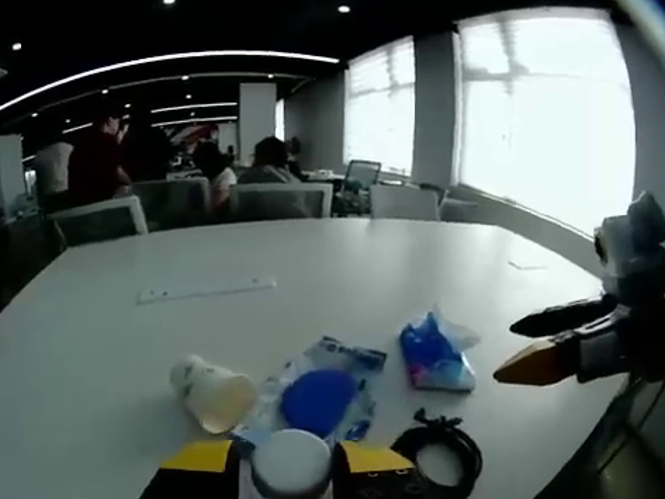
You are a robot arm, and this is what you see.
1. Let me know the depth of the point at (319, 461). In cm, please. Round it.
Around 8cm.
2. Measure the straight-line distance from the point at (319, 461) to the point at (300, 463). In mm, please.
Roughly 7mm.
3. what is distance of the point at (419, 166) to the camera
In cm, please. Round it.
It's about 322cm away.
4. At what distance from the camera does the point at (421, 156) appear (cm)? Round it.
I'd say 318cm.
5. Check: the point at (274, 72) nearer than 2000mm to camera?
No
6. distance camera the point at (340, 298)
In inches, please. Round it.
Estimated at 23in.
